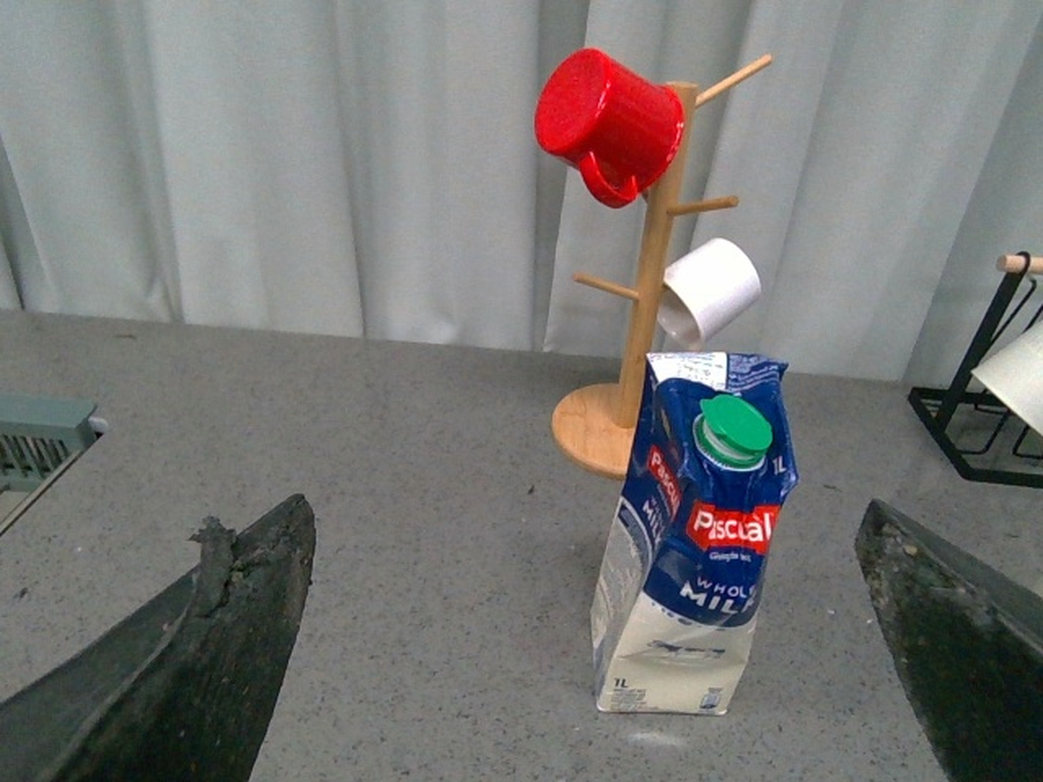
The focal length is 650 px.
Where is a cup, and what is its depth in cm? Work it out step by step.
Position in the image: (714, 284)
Edges: (663, 326), (746, 255)
Size in pixels = sqrt((746 - 663)**2 + (326 - 255)**2) = 109 px
Physical size ~ 9.0 cm
Depth = focal length * physical size / size in pixels = 650 * 9.0 / 109 = 53.7 cm
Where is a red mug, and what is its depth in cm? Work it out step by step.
Position in the image: (607, 121)
Edges: (554, 71), (664, 171)
Size in pixels = sqrt((664 - 554)**2 + (171 - 71)**2) = 149 px
Physical size ~ 9.4 cm
Depth = focal length * physical size / size in pixels = 650 * 9.4 / 149 = 41.0 cm
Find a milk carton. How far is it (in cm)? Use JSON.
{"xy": [711, 476], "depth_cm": 27.3}
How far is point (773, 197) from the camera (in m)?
0.600
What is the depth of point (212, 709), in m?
0.073
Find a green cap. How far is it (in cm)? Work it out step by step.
Position in the image: (734, 432)
Edges: (703, 413), (765, 451)
Size in pixels = sqrt((765 - 703)**2 + (451 - 413)**2) = 73 px
Physical size ~ 3.0 cm
Depth = focal length * physical size / size in pixels = 650 * 3.0 / 73 = 26.7 cm
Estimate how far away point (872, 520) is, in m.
0.098
